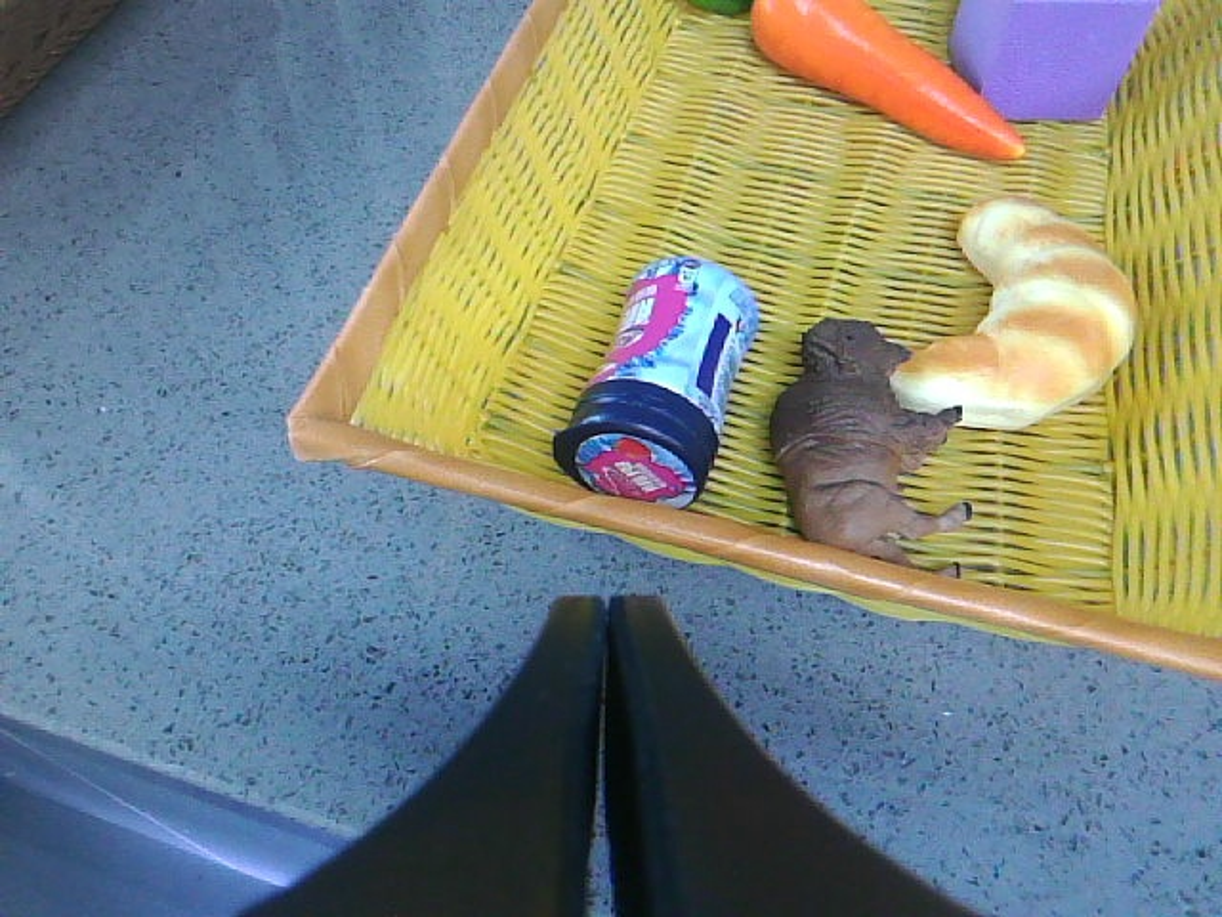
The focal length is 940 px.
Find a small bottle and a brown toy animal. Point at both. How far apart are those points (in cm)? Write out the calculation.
Small bottle: at (642, 434), depth ~ 27.8 cm
Brown toy animal: at (846, 440), depth ~ 30.4 cm
Gap across the image ~ 6.7 cm
Depth gap = 30.4 - 27.8 = 2.6 cm
Total distance = sqrt(gap across the image**2 + depth gap**2) = sqrt(6.7**2 + 2.6**2) = 7.2 cm
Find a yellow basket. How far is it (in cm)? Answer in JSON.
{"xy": [631, 134], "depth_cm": 42.2}
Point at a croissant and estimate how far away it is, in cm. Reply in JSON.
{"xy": [1054, 335], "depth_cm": 31.9}
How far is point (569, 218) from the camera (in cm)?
38.2
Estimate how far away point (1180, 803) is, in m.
0.279
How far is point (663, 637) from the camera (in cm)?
10.1
